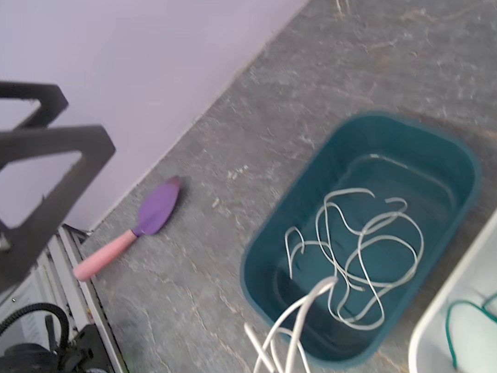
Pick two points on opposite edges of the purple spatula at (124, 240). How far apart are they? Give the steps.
Real size ≈ 19.9 cm
Opposite edges: (84, 280), (180, 186)
Size in pixels = √((180 - 84)² + (280 - 186)²) = 134 px
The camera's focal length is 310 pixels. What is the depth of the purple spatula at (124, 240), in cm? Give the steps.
Depth = focal length × real size / size in pixels = 310 × 19.9 / 134 = 46.0 cm
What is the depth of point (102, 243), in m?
0.534
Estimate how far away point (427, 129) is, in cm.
31.7
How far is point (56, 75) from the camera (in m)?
0.456
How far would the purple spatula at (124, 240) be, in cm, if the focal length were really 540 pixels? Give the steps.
Depth = focal length × real size / size in pixels = 540 × 19.9 / 134 = 80.2 cm
